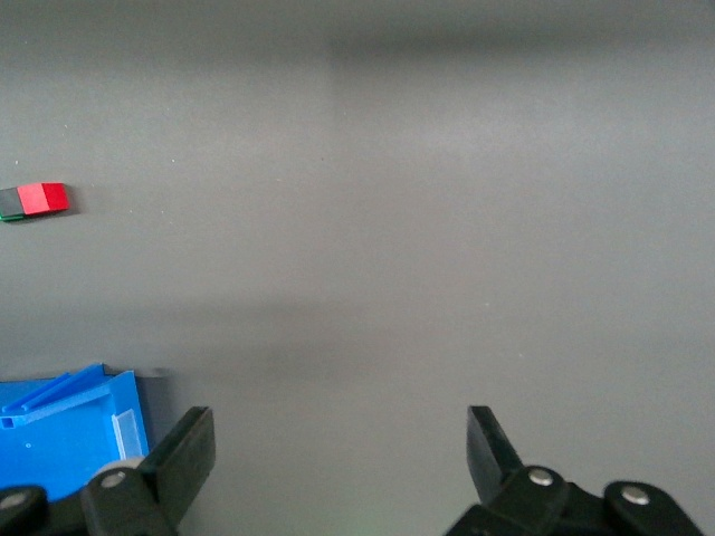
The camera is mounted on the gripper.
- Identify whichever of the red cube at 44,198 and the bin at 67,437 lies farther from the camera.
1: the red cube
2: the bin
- 2
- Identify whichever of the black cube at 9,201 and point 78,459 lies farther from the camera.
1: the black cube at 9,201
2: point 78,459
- 2
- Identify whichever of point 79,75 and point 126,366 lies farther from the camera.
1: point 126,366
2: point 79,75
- 1
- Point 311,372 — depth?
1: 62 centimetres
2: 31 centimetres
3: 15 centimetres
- 1
